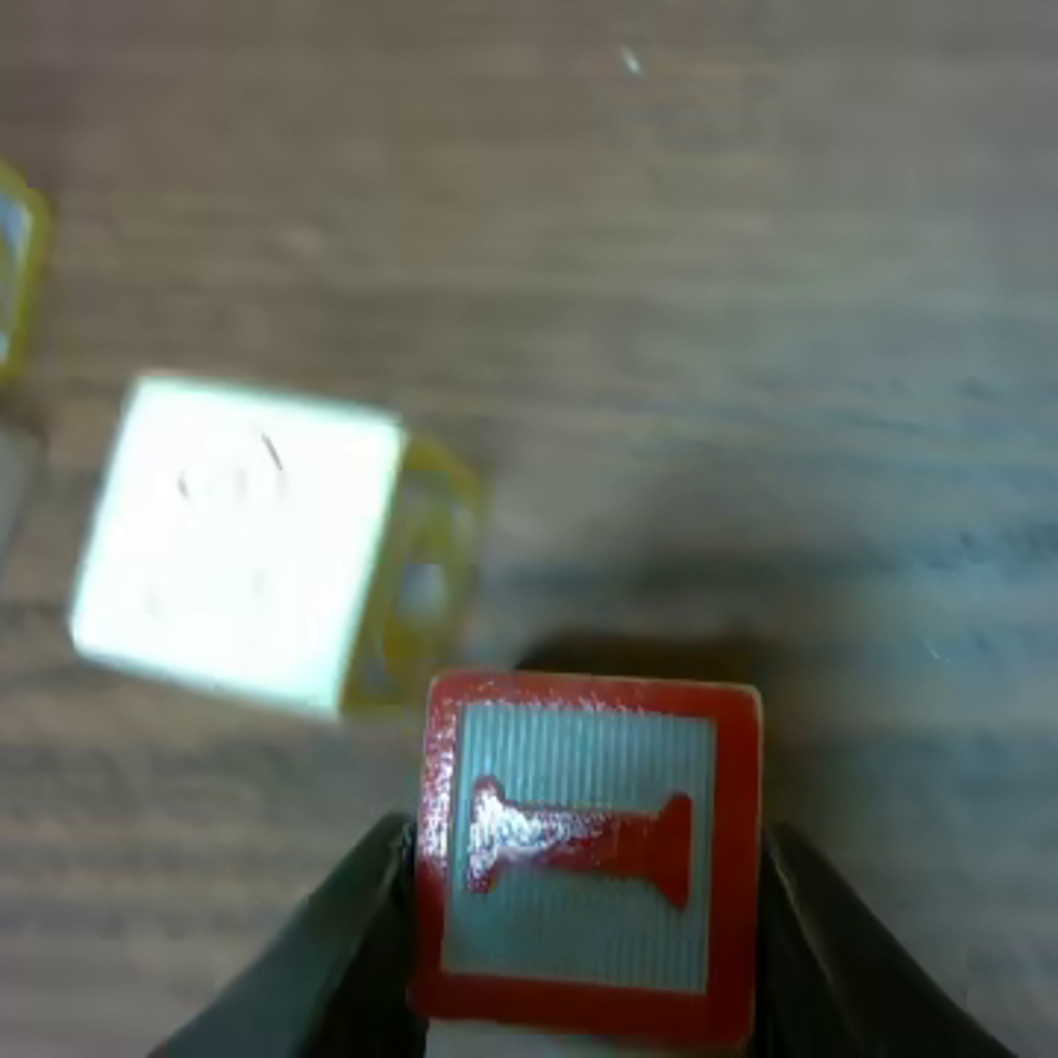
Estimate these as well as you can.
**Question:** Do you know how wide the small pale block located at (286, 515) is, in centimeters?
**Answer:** Something like 4.1 cm.

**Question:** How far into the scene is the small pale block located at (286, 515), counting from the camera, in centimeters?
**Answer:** 9.3 cm, roughly.

